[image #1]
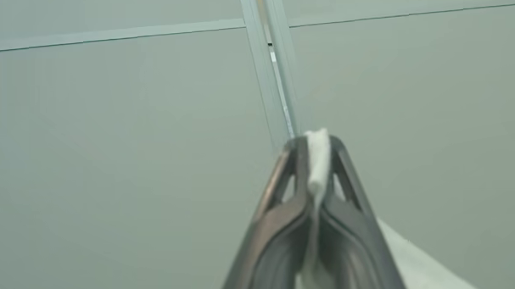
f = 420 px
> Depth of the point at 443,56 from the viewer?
69.5 centimeters
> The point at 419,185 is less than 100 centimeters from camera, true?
yep
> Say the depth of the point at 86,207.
58.1 centimeters
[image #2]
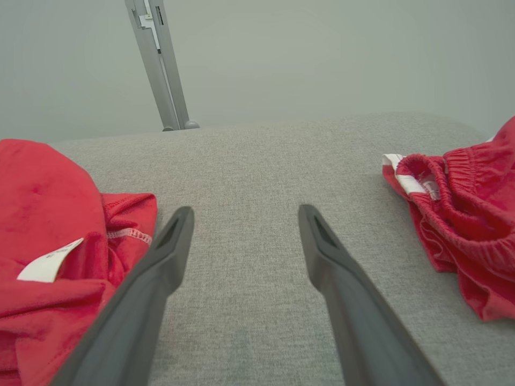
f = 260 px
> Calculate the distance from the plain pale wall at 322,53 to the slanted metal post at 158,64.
37.7 centimeters
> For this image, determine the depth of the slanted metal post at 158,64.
59.8 centimeters
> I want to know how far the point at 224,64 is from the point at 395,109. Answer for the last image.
44.8 centimeters
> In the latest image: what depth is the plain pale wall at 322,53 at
61.0 centimeters
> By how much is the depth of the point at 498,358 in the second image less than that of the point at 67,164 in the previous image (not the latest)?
44.3 centimeters
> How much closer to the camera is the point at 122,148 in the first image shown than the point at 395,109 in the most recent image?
10.2 centimeters
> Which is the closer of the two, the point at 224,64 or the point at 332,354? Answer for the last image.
the point at 332,354
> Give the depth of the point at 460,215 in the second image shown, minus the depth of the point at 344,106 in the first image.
-47.7 centimeters
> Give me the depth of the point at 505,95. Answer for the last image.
69.1 centimeters
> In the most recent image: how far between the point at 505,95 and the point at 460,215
76.0 centimeters
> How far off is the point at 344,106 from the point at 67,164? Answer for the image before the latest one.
41.2 centimeters
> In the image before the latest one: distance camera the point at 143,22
64.6 centimeters
